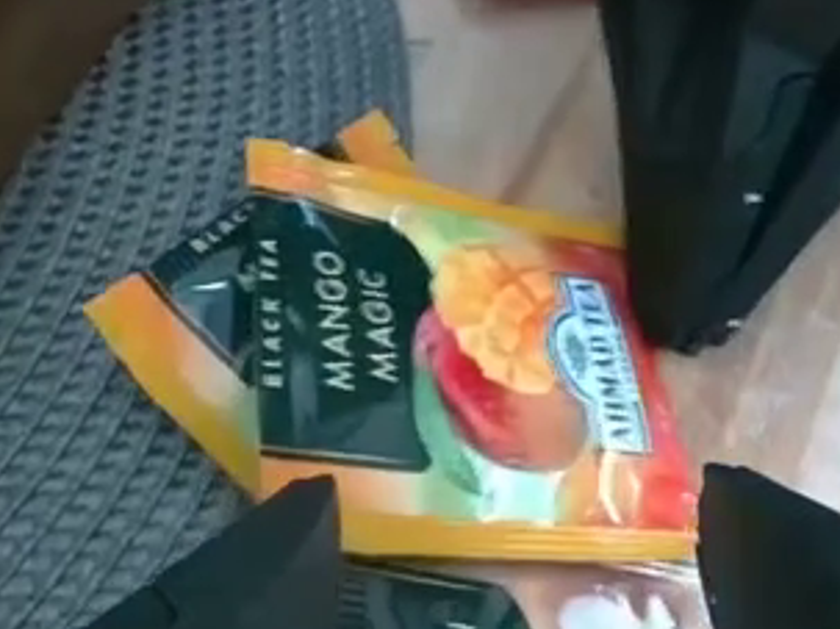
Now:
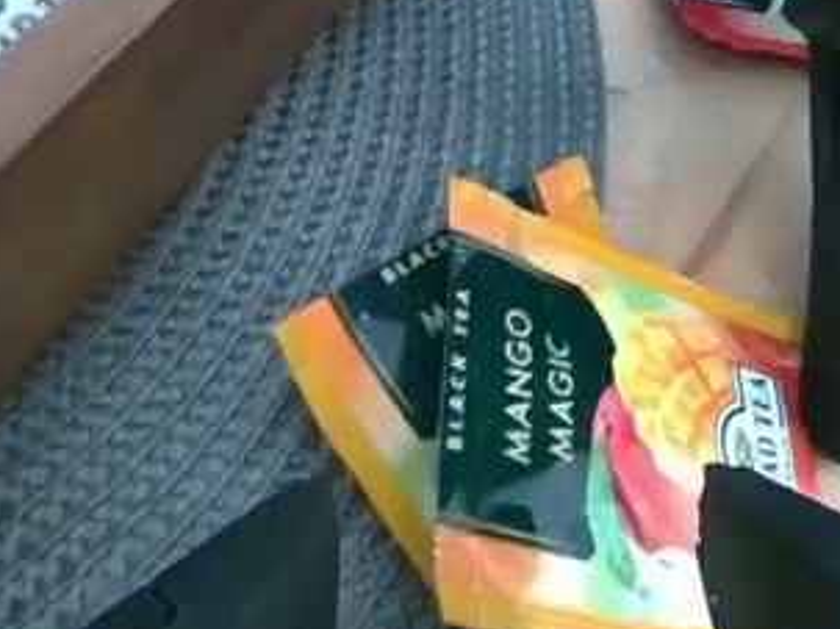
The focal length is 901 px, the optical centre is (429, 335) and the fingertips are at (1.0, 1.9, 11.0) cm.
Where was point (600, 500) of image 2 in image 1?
[430, 413]
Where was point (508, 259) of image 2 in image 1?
[313, 205]
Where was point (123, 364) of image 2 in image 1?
out of view
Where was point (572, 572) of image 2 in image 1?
[407, 483]
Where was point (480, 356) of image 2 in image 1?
[293, 298]
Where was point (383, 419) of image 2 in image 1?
[205, 371]
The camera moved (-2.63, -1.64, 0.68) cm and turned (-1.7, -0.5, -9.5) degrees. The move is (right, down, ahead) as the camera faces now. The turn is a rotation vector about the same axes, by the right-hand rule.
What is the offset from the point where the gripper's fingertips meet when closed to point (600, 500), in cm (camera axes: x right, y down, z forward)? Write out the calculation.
Match in image 1: (430, 413)
Lens distortion: small
With the camera's turn undone = (430, 413) rotated by (1.7, 0.5, 9.5) degrees = (427, 386)
Disparity in x = 427 - 600 = -173 px
Pixels from centre = 427 - 429 = -2 px
Depth = (focal length × move right - pixels from centre × move ahead) / disparity = (901 × (-2.63) - (-2) × 0.68) / (-173) = (-2369.63 - (-1.36)) / (-173) = -2368.27 / (-173) = 13.7 cm
Right of the camera = (x - centre x) × depth / focal length = (600 - 429) × 13.7 / 901 = 2.6 cm
Down from the camera = (y - centre y) × depth / focal length = (500 - 335) × 13.7 / 901 = 2.5 cm
Offset = (right, down, depth) - fingertips = (2.6, 2.5, 13.7) - (1.0, 1.9, 11.0) = (1.6, 0.6, 2.7) cm
Between the fingers? no
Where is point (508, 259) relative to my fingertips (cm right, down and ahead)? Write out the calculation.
Match in image 1: (313, 205)
Lens distortion: small
With the camera's turn undone = (313, 205) rotated by (1.7, 0.5, 9.5) degrees = (346, 161)
Disparity in x = 346 - 508 = -162 px
Pixels from centre = 346 - 429 = -83 px
Depth = (focal length × move right - pixels from centre × move ahead) / disparity = (901 × (-2.63) - (-83) × 0.68) / (-162) = (-2369.63 - (-56.44)) / (-162) = -2313.19 / (-162) = 14.3 cm
Right of the camera = (x - centre x) × depth / focal length = (508 - 429) × 14.3 / 901 = 1.3 cm
Down from the camera = (y - centre y) × depth / focal length = (259 - 335) × 14.3 / 901 = -1.2 cm
Offset = (right, down, depth) - fingertips = (1.3, -1.2, 14.3) - (1.0, 1.9, 11.0) = (0.3, -3.1, 3.3) cm
Between the fingers? no
